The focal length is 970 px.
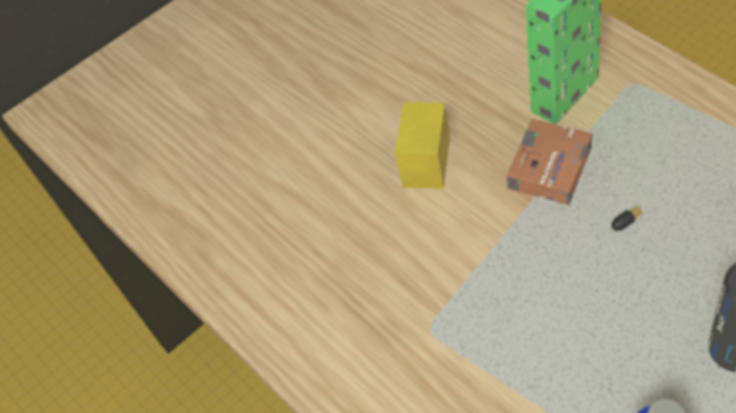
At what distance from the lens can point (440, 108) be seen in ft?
3.596

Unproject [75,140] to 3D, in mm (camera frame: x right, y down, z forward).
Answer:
(-360, -84, 1249)

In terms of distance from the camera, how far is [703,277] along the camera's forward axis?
99.2 centimetres

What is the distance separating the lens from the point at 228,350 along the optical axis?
1.818 meters

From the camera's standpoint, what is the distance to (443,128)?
110.2cm

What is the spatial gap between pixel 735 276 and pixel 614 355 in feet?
0.554

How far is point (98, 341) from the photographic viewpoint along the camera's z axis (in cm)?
187.8

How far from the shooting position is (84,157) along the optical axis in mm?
1230

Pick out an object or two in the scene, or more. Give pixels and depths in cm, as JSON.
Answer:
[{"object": "box", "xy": [564, 38], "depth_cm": 103.6}, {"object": "block", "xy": [423, 146], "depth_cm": 106.9}]

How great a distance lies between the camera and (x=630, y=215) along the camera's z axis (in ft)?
3.382

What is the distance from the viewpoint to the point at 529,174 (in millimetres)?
1070

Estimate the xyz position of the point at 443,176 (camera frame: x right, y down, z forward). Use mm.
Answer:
(88, -35, 1111)
